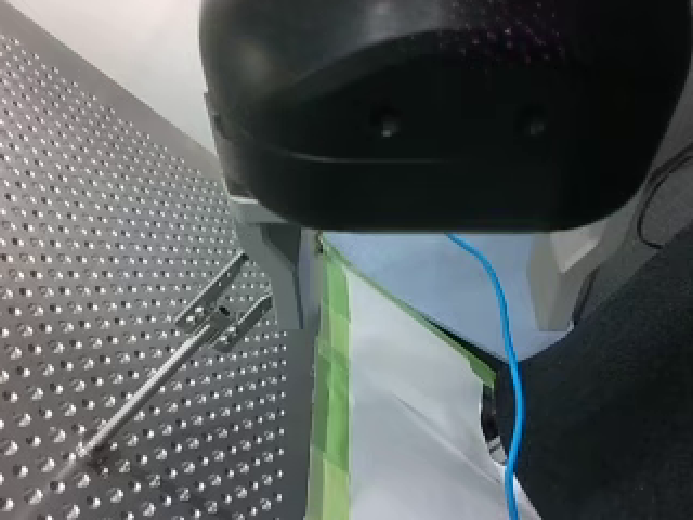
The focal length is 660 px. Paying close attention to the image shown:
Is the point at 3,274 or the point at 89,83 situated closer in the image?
the point at 3,274

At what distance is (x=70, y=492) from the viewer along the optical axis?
342 mm

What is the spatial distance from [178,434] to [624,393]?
1.782 feet

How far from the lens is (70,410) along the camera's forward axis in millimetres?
382

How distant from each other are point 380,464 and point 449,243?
55.0 cm

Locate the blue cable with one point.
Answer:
(512, 358)

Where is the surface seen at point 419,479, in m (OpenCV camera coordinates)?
(0.067, 0.204, 0.603)

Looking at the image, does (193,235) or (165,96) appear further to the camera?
(165,96)

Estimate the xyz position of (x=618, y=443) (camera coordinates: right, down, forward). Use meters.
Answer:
(0.310, 0.209, 0.735)

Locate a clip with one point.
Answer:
[217,319]

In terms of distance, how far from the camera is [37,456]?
1.128 feet

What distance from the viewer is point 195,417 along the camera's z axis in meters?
0.446

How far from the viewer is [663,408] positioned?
71.3 cm

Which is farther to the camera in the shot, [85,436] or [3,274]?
[3,274]

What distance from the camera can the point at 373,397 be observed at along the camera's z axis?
0.643m

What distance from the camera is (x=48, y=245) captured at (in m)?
0.463

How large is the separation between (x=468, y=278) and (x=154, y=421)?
687 mm

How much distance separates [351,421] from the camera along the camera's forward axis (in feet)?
1.902

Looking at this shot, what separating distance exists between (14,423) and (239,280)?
0.918 feet
